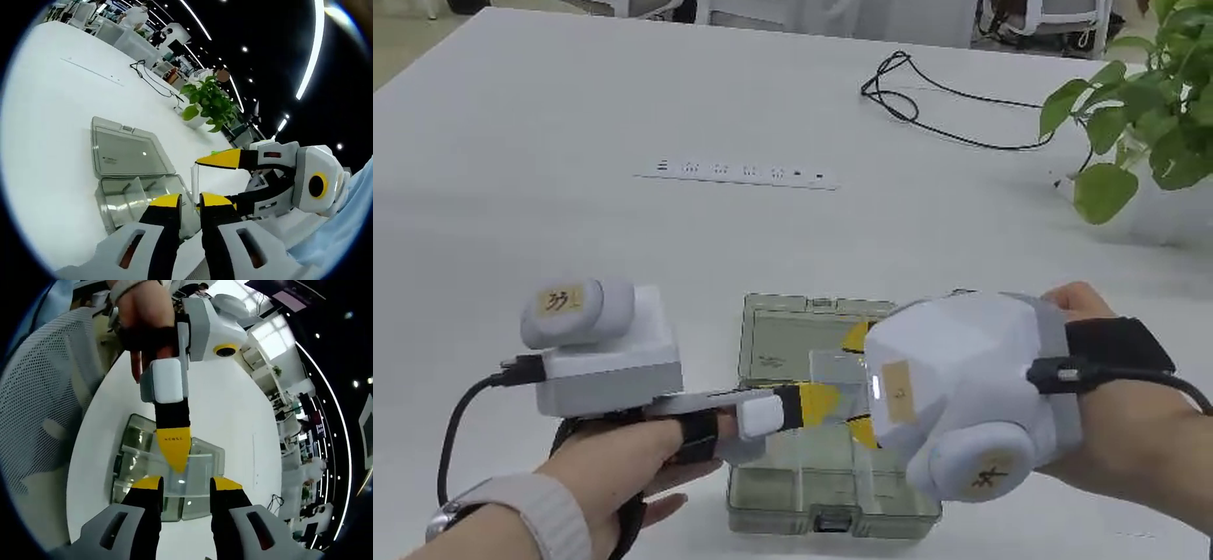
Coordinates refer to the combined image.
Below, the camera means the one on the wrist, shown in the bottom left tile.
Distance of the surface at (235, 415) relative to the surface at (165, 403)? About 41.2 centimetres
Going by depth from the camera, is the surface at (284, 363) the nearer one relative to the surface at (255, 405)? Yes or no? No
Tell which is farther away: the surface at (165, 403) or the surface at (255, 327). The surface at (255, 327)
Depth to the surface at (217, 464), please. About 27.4 centimetres
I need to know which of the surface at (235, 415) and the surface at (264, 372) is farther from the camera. The surface at (264, 372)
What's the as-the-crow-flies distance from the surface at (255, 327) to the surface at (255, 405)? About 473.8 centimetres
